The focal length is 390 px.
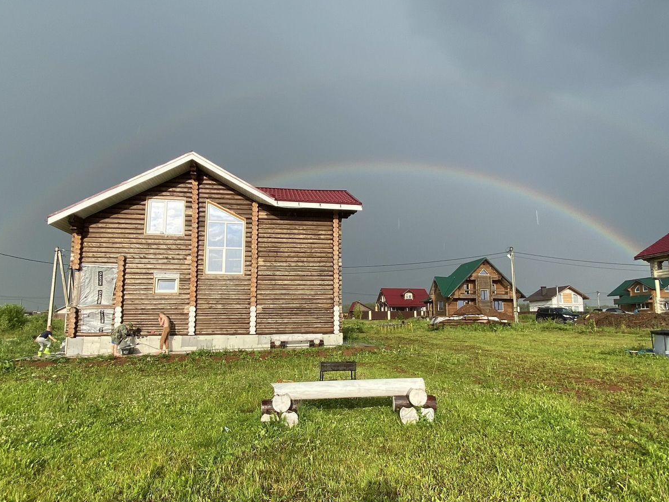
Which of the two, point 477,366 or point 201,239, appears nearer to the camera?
point 477,366

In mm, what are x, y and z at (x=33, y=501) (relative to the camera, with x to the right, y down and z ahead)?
(-3066, 2549, 4015)

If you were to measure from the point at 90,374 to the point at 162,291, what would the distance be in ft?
18.5

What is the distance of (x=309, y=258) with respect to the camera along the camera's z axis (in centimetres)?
1789

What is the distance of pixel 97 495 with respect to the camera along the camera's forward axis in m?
4.07

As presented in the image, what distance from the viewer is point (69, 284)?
53.7 feet

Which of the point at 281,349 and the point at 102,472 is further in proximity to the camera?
the point at 281,349

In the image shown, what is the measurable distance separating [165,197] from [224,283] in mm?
4544

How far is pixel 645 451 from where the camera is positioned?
506 cm

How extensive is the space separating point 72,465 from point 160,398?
3.27 m

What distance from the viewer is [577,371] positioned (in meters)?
11.2

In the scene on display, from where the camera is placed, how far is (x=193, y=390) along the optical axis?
880cm

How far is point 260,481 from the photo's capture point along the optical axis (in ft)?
14.0

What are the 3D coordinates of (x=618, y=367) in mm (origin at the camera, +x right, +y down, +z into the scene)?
(8500, 3467, 11624)

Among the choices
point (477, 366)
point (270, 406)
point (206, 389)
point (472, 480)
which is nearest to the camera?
point (472, 480)

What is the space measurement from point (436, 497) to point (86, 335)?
54.6 ft

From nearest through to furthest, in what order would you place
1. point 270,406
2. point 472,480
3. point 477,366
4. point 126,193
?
point 472,480, point 270,406, point 477,366, point 126,193

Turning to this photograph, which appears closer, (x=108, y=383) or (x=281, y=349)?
(x=108, y=383)

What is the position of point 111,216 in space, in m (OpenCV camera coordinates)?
(-9.45, -1.46, 16.67)

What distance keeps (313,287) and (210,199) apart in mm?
6056

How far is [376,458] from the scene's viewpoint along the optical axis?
190 inches

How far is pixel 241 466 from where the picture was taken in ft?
15.4

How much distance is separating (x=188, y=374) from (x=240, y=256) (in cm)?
689
